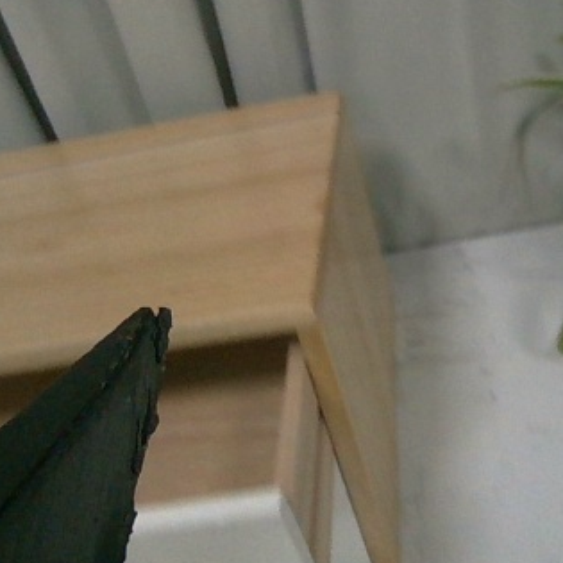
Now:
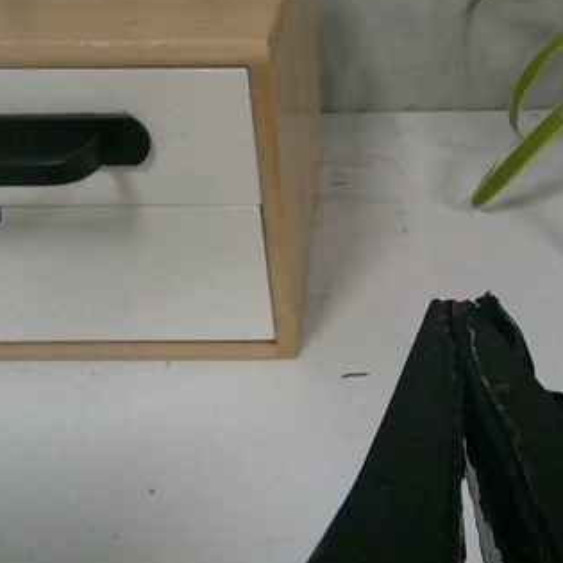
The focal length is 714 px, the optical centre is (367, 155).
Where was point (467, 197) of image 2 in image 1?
[552, 341]
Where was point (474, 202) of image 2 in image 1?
[561, 348]
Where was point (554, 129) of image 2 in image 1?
out of view
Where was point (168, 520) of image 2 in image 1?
out of view
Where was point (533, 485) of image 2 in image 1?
on the gripper
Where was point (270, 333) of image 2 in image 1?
out of view
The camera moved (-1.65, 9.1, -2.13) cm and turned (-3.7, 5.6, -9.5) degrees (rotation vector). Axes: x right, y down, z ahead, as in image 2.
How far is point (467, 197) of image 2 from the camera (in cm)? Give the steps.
Same point in image 1: (552, 341)
Lens distortion: small
With the camera's turn undone = (552, 341) rotated by (3.7, -5.6, 9.5) degrees = (449, 311)
Disparity in y = 311 - 197 = 114 px
Pixels from centre = 311 - 155 = 156 px
Depth = (focal length * move down - pixels from centre * move ahead) / disparity = (714 * 9.1 - 156 * (-2.13)) / 114 = (6497.4 - (-332.28)) / 114 = 6829.68 / 114 = 59.9 cm
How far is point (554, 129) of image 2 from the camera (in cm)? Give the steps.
Same point in image 1: out of view, so can't triangulate
Depth by eye: about 50.9 cm
